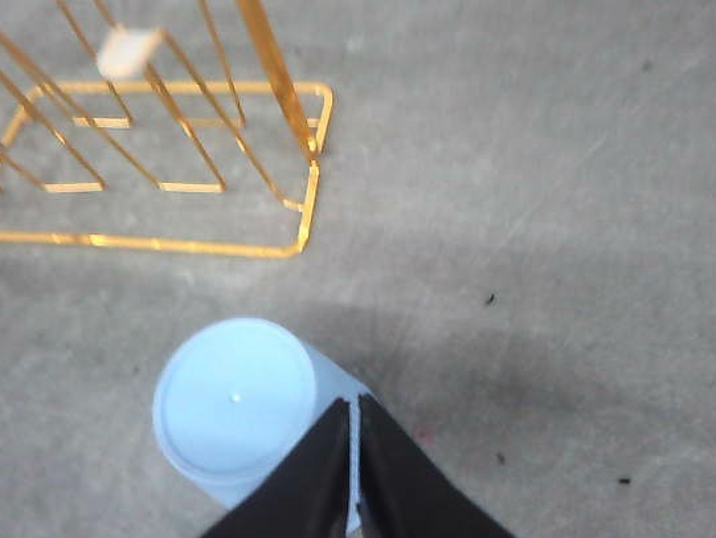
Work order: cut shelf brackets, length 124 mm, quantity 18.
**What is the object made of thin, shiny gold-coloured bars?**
It is a gold-coloured wire rack.

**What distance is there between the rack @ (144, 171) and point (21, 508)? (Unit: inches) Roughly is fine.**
Around 8 inches.

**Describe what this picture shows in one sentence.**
A gold wire rack and a pale blue cylindrical object are on a grey surface, with a dark gripper reaching in from the bottom edge.

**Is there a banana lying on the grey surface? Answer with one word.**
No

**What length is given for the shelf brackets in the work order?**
The shelf brackets are listed with a length of 124 mm.

